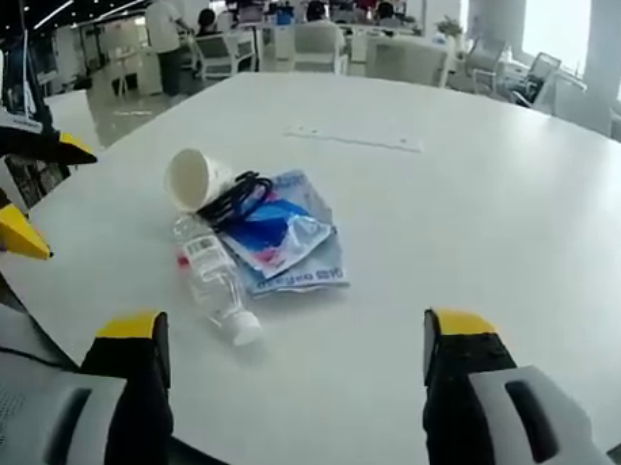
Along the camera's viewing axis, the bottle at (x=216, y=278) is 25.7 cm out.
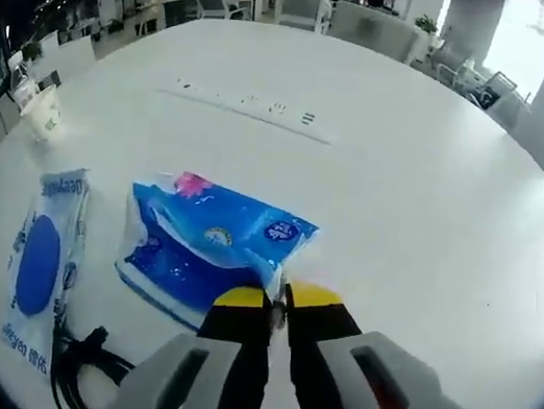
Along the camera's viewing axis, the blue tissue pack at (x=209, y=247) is 11.1 cm out.
